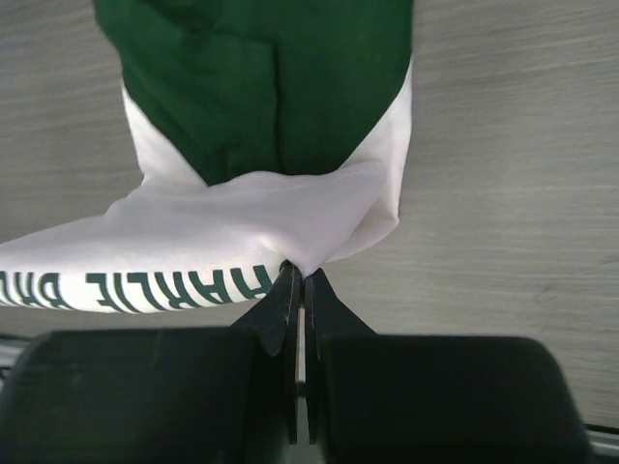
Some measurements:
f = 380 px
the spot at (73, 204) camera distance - 42.7 centimetres.
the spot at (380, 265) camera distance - 33.2 centimetres.
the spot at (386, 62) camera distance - 28.1 centimetres.
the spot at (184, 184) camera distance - 34.4 centimetres.
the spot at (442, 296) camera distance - 32.2 centimetres.
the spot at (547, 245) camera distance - 28.6 centimetres.
